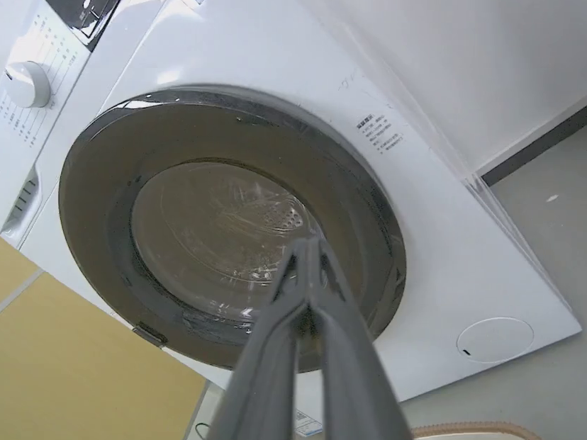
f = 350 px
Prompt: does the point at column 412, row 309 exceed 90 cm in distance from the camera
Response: No.

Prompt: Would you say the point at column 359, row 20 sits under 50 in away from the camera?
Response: Yes.

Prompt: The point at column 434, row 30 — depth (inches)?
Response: Close to 29.8 in.

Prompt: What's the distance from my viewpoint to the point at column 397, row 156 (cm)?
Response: Depth: 39.7 cm.

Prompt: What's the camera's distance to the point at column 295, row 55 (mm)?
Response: I'd estimate 358 mm.

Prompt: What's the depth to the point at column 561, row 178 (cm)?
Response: Roughly 75.8 cm from the viewpoint.

